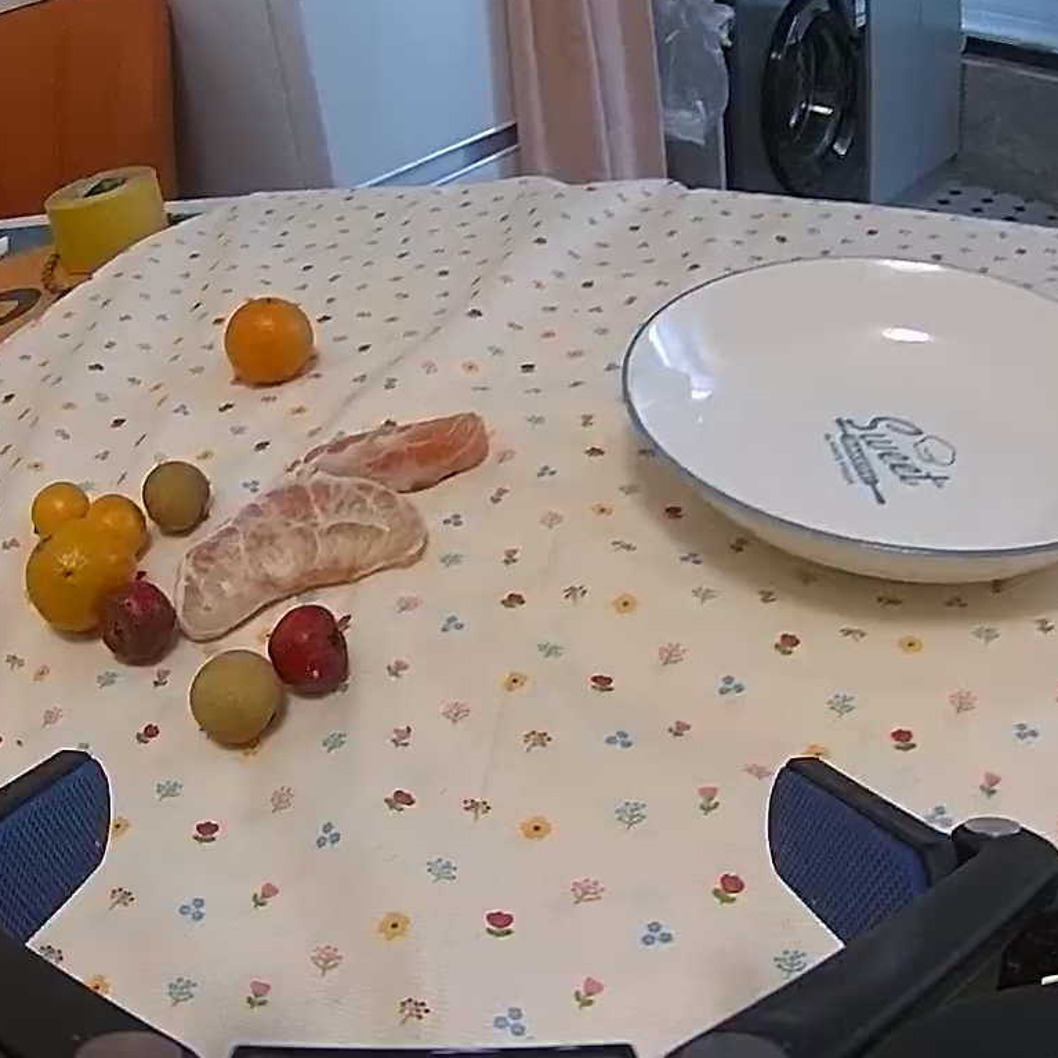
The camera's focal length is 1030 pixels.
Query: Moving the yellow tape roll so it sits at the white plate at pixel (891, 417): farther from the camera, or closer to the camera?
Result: closer
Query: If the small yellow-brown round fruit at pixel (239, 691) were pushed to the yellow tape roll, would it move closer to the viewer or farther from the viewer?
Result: farther
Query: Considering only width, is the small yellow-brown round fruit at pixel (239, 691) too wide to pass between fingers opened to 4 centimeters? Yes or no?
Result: no
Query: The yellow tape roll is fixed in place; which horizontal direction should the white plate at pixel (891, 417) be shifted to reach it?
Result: left
